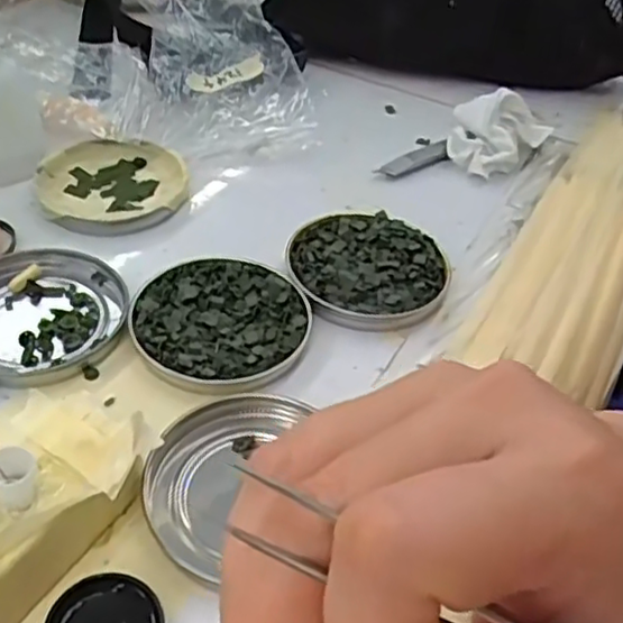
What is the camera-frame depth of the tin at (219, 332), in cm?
33.7
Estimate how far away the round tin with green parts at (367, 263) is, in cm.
37.3
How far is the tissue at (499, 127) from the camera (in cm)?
45.2
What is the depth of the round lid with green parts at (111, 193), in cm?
41.2
